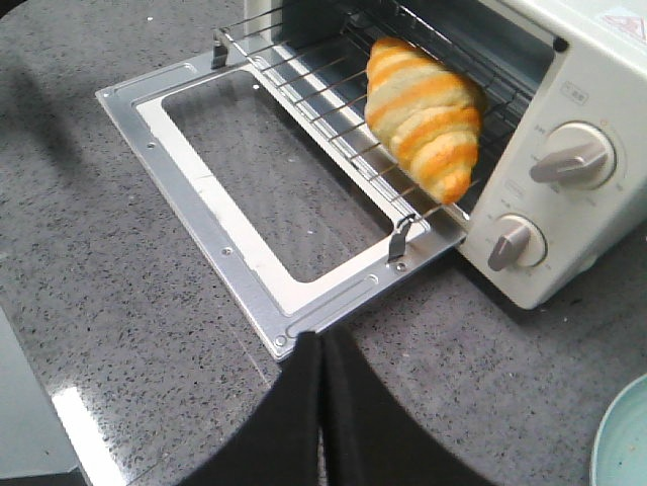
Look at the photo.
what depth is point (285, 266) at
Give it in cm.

37.6 cm

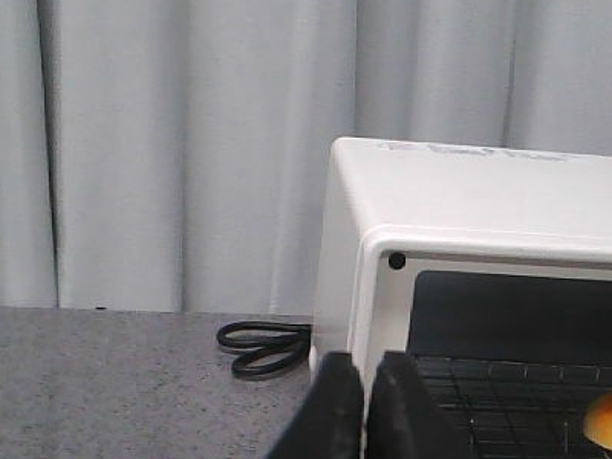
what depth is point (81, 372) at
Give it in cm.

59.9 cm

